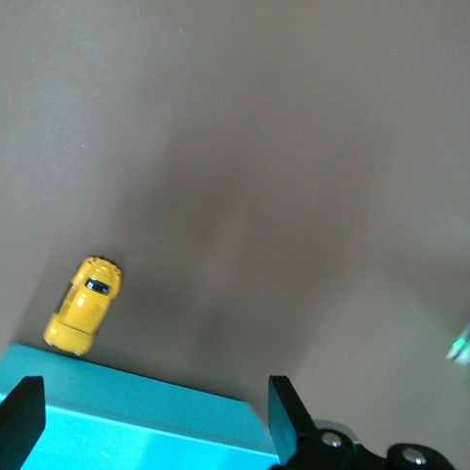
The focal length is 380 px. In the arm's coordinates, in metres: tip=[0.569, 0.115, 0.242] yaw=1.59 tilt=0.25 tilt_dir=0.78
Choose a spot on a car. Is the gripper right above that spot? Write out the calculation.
Car: at (85, 305)
Spot straight below the gripper: (130, 237)
Error right in the image ≈ -0.049 m
Error up in the image ≈ -0.059 m
Image right, in the arm's axes = (cos(yaw), sin(yaw)) = (cos(1.59), sin(1.59)) = (-0.019, 1.000)
Image up, in the arm's axes = (-sin(yaw), cos(yaw)) = (-1.000, -0.019)
Move = error right · image right + error up · image up = -0.049 · (-0.019, 1.000) + (-0.059) · (-1.000, -0.019) = (0.060, -0.048) m
Target = tip + move = (0.569, 0.115) + (0.060, -0.048) = (0.629, 0.067) m
Length of the move = √(0.060² + (-0.048)²) = 0.077 m
Lined up (within 0.02 m)? 0.077 ≥ 0.02, so no
